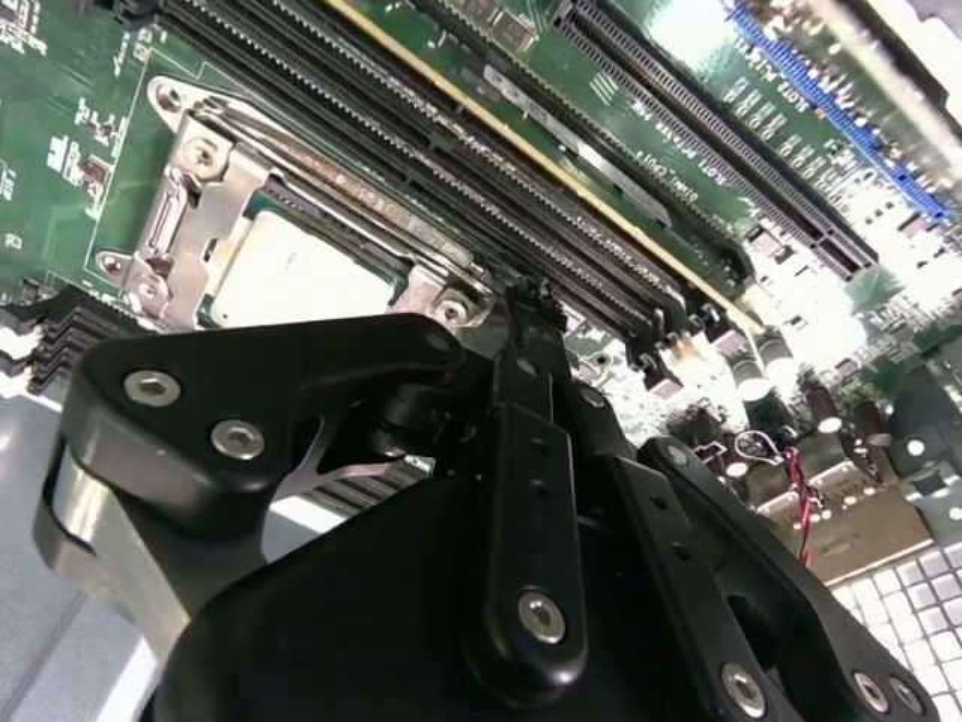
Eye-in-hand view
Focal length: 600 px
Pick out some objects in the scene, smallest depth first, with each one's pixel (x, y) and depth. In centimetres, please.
green computer motherboard: [792, 197], 12.3 cm
red and black wire: [807, 497], 15.6 cm

